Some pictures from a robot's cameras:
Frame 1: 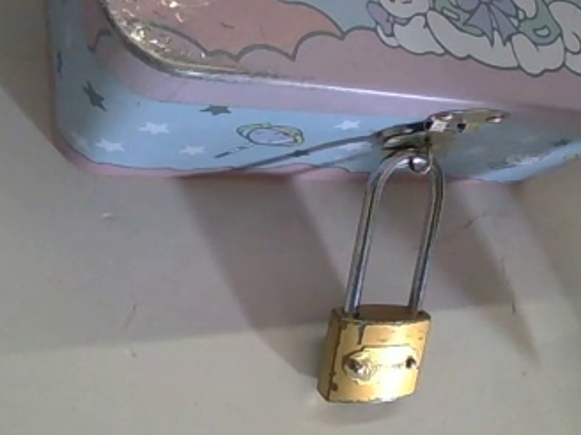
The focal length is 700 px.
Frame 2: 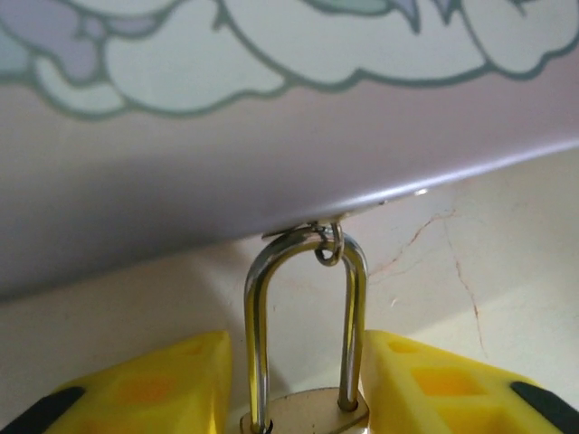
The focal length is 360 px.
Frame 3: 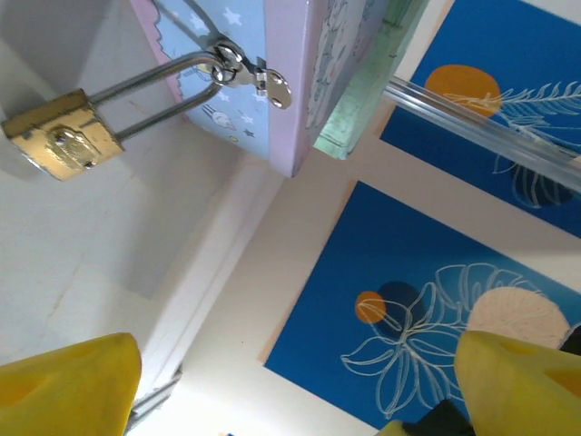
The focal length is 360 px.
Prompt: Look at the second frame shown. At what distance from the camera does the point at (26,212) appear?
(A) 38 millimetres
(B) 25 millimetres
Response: B

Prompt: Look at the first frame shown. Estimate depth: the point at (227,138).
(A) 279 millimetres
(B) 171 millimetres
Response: B

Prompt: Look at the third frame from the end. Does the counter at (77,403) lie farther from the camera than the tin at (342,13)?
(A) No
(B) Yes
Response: B

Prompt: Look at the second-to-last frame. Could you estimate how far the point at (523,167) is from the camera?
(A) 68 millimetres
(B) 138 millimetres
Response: B

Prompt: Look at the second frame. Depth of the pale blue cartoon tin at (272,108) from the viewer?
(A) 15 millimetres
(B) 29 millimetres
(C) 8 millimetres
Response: B

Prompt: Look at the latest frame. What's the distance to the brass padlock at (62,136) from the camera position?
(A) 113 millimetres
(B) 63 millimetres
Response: A

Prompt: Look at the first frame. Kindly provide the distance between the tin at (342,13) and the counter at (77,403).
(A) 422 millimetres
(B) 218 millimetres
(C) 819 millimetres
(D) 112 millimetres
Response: D

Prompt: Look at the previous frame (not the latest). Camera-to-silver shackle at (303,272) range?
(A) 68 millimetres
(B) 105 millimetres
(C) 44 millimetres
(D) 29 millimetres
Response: B

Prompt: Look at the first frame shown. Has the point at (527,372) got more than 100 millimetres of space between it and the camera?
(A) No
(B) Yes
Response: B

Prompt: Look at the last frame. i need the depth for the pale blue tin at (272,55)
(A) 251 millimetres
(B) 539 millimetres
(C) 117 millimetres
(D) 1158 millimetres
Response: C

